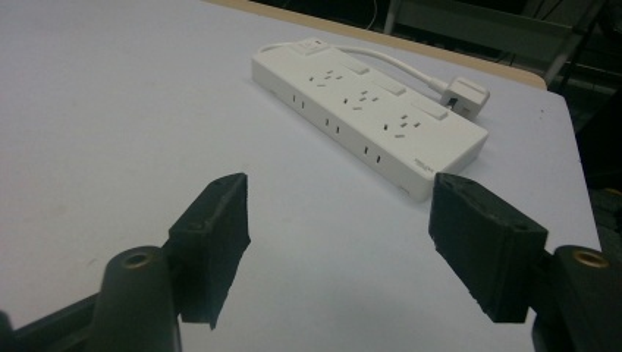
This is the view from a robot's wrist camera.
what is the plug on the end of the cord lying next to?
it's next to the white power strip.
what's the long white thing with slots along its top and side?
a power strip
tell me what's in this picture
a white power strip with its cord and plug lies on a pale tabletop, with two dark gripper fingers in the foreground.
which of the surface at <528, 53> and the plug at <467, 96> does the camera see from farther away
surface at <528, 53>
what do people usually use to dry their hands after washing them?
a towel
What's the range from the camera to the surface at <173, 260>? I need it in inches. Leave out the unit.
2.7
